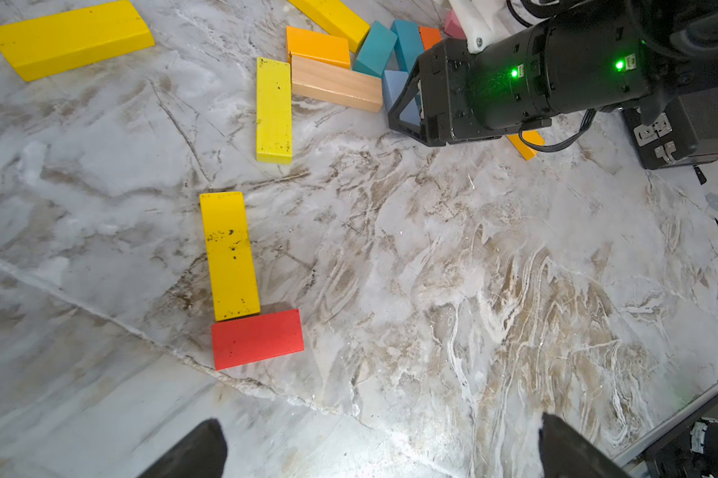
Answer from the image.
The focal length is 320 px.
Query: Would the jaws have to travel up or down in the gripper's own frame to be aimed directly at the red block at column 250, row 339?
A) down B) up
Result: A)
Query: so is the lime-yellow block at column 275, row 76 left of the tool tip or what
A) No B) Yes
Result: B)
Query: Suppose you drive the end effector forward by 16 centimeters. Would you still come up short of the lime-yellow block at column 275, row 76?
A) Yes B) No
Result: A)
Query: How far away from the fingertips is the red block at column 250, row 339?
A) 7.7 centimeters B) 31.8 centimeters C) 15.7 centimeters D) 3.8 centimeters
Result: C)
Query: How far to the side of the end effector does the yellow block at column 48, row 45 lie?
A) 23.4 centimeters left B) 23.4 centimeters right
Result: A)
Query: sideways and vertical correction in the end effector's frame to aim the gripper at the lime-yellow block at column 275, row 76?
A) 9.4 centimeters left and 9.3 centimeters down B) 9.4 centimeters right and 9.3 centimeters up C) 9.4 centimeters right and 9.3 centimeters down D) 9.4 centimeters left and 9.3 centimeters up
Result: D)
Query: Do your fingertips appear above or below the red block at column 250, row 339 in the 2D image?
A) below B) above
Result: A)
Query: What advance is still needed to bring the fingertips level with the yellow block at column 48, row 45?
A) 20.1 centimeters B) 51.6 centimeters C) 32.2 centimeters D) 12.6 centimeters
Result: A)
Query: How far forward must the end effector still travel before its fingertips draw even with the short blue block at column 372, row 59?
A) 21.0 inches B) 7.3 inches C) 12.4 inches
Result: C)
